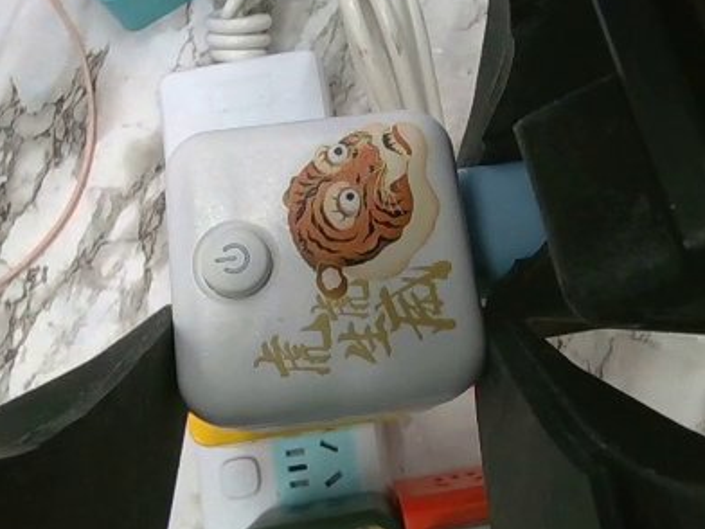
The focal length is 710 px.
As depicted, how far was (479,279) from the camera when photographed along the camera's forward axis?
14.5 cm

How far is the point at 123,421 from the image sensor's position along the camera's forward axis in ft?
0.35

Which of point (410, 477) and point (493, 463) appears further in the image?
point (410, 477)

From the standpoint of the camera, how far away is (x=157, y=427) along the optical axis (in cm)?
12.3

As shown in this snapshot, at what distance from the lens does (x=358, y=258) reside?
12.8 cm

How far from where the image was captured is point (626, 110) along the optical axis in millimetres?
63

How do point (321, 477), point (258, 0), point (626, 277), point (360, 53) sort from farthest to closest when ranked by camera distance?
point (258, 0) > point (321, 477) > point (360, 53) > point (626, 277)

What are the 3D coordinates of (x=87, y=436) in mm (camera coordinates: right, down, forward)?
(-34, 22, 93)

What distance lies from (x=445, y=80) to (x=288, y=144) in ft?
0.75

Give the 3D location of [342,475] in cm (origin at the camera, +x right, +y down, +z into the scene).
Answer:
(-0.4, 8.6, 29.1)

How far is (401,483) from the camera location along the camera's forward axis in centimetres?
29.3

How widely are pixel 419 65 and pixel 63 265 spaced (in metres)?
0.21

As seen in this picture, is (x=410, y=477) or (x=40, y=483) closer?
(x=40, y=483)

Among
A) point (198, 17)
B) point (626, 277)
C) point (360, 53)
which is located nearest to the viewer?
point (626, 277)

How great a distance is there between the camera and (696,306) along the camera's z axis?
63 millimetres

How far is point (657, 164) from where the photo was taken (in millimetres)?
60

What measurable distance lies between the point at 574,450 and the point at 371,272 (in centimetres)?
5.6

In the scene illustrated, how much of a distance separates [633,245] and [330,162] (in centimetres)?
7.8

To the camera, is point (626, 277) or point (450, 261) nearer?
point (626, 277)

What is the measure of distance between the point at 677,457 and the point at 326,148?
0.08m

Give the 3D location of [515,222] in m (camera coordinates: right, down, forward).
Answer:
(0.034, -0.009, 0.148)

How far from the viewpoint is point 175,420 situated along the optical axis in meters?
0.13

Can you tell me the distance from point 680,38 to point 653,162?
0.01 meters
